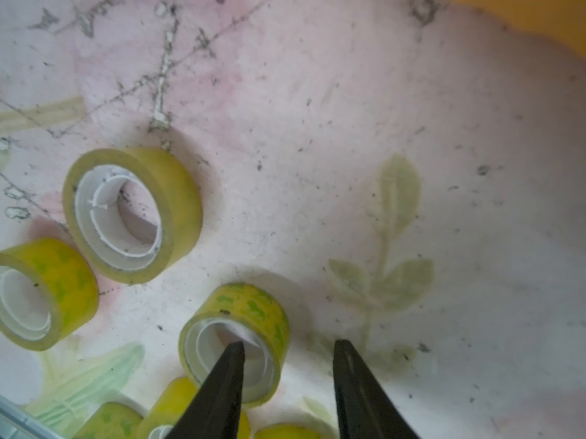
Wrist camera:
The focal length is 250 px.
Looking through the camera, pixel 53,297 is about 103 mm away.
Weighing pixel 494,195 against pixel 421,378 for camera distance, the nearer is pixel 494,195.
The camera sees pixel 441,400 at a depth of 98 mm.
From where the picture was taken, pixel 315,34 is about 74 mm away.
